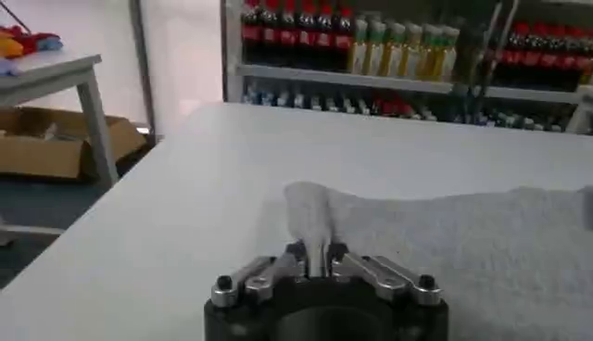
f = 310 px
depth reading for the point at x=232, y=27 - 114 centimeters.
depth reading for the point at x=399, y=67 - 123 centimeters.
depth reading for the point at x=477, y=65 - 112 centimeters.
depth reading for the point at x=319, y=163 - 37 centimeters.
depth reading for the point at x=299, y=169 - 35 centimeters.
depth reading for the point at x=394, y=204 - 29 centimeters.
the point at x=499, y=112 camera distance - 139 centimeters.
